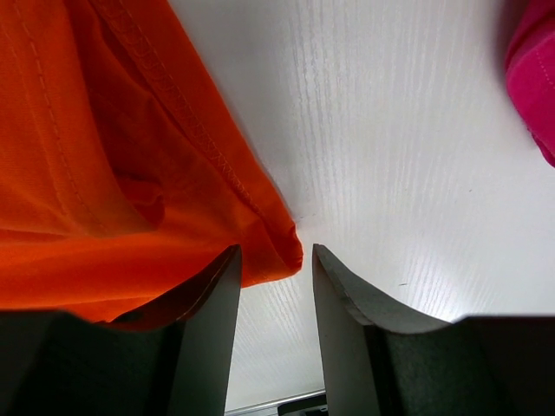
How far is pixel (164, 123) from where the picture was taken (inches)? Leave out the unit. 4.5
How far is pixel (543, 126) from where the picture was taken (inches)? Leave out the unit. 5.3
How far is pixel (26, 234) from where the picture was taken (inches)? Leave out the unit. 4.4
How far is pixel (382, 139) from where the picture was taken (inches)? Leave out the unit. 5.4
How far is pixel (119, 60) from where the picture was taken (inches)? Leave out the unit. 3.9
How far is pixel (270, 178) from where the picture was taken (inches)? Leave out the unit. 5.6
